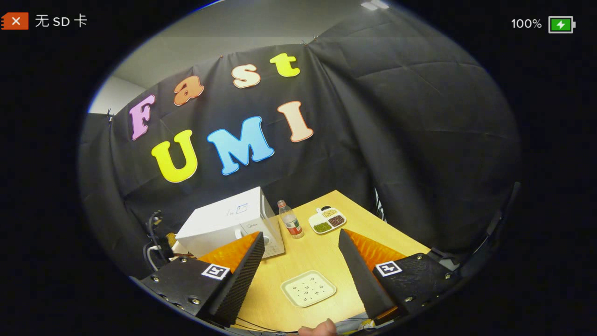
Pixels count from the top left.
Please estimate how far the spot at pixel (179, 186) lies from the microwave at (224, 223).
Answer:
around 541 mm
How far is the spot at pixel (209, 105) from where the picture was taken?
Answer:
around 705 mm
How far is the spot at pixel (338, 237) from the plastic bottle at (290, 219)?
Answer:
around 218 mm
